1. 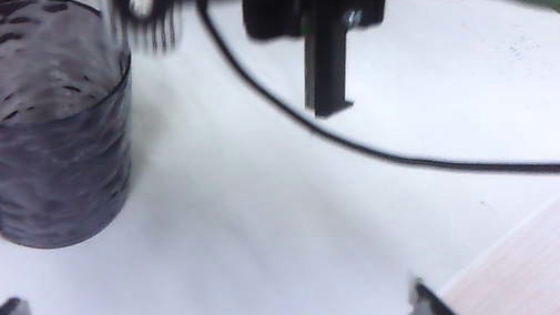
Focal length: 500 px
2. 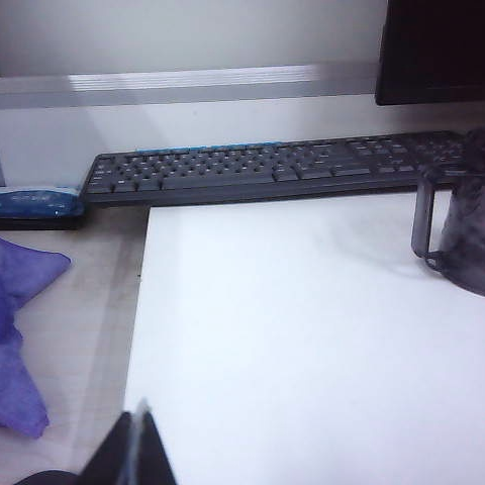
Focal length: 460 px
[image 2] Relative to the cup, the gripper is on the left.
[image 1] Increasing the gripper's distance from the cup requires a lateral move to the right.
